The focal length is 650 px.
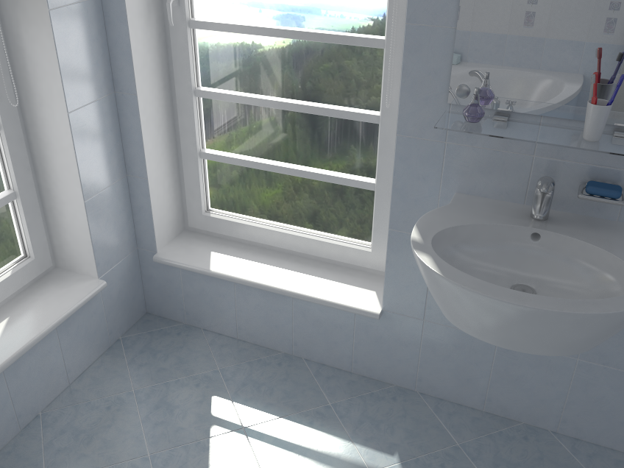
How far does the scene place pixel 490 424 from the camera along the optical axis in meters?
2.33

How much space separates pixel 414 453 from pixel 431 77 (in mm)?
1233

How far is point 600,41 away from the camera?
66.1 inches

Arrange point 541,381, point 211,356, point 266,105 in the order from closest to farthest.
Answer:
point 541,381
point 266,105
point 211,356

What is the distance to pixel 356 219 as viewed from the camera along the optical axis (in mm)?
2469

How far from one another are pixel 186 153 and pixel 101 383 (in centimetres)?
96

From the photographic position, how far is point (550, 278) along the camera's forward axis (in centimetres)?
184

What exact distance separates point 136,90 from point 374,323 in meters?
1.20

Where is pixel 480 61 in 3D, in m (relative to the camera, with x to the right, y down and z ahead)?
(0.46, -0.48, 1.82)

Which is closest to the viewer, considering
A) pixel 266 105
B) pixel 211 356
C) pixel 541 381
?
pixel 541 381

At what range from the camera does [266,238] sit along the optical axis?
2.66 metres

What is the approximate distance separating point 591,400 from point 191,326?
5.15ft

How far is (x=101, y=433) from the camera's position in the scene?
2.26 metres

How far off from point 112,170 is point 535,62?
5.01 feet

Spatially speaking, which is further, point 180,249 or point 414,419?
point 180,249

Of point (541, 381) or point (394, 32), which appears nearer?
point (394, 32)

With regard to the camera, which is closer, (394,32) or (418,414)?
(394,32)

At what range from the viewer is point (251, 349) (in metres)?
2.66

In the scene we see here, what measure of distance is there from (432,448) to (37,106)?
178 cm

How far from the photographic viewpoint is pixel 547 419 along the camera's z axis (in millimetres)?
2290

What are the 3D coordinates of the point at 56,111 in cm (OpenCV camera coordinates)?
(-86, -41, 218)

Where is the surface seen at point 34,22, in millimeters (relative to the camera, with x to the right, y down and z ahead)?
(-875, -668, 2042)

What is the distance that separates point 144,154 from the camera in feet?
8.05
